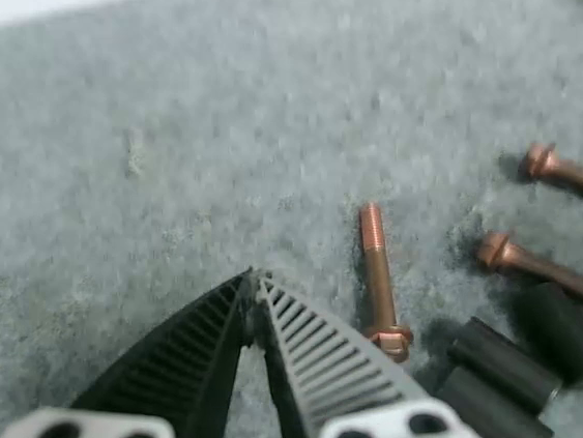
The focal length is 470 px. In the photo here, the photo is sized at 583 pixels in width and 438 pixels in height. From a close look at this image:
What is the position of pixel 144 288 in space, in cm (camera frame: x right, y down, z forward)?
(-6.9, 3.2, 21.7)

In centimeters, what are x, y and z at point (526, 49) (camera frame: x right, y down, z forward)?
(13.7, -9.9, 27.6)

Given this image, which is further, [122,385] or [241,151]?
[241,151]

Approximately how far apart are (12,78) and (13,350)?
231 mm

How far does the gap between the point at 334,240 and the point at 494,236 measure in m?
0.067

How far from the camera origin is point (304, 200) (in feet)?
0.767

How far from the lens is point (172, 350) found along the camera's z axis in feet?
0.319

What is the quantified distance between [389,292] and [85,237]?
157 millimetres

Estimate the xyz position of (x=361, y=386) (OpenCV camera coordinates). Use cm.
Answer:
(1.3, 3.1, 8.7)

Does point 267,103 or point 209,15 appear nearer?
point 267,103

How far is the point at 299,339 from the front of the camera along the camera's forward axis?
0.102 m

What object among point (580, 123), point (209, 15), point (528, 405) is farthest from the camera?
point (209, 15)

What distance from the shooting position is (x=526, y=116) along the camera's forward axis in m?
0.245

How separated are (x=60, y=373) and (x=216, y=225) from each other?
9.4 cm

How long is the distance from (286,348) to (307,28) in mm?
276

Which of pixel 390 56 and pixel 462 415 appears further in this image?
pixel 390 56

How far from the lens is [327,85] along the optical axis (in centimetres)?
28.4

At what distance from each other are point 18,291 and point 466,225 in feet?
0.708

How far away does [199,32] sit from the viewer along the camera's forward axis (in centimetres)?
34.2

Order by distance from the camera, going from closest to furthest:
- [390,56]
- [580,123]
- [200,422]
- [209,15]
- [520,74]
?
[200,422] → [580,123] → [520,74] → [390,56] → [209,15]

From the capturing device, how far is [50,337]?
21.0 cm

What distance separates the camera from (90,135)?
0.954 ft

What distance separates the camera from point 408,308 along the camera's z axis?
19.3 centimetres
